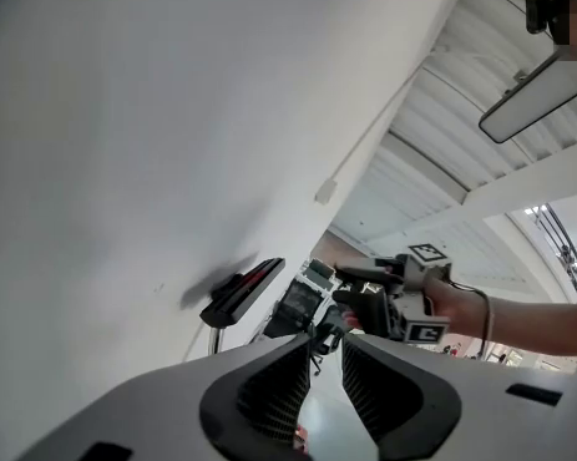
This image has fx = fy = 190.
The nozzle at (x=242, y=290) is at a depth of 334 mm.
Pixel (x=465, y=344) is at a depth of 4292 mm.
Pixel (x=183, y=282) is at a depth of 266 mm.
Pixel (x=239, y=334) is at a depth of 1048 mm.
